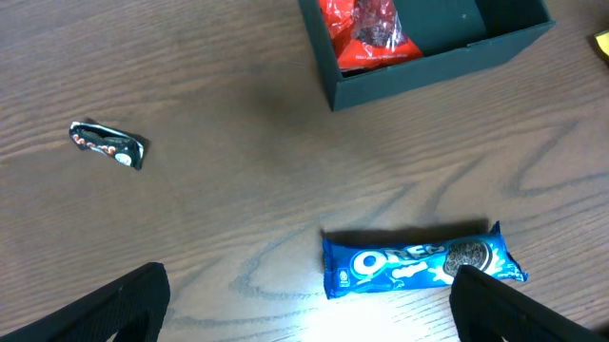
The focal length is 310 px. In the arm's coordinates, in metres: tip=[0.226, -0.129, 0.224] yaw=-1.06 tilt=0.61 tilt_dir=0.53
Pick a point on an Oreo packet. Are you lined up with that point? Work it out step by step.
Oreo packet: at (394, 267)
Spot straight below the gripper: (308, 237)
Gap right in the picture ≈ 0.078 m
Gap up in the picture ≈ -0.024 m
Picture right, in the arm's axes = (cos(yaw), sin(yaw)) = (cos(-1.06), sin(-1.06)) = (0.489, -0.872)
Picture up, in the arm's axes = (-sin(yaw), cos(yaw)) = (0.872, 0.489)
Move = gap right × picture right + gap up × picture up = 0.078 × (0.489, -0.872) + (-0.024) × (0.872, 0.489) = (0.017, -0.080) m
Target = tip + move = (0.226, -0.129) + (0.017, -0.080) = (0.243, -0.209) m
Distance to move = √(0.017² + (-0.080)²) = 0.082 m
Lined up (within 0.02 m)? 0.082 ≥ 0.02, so no
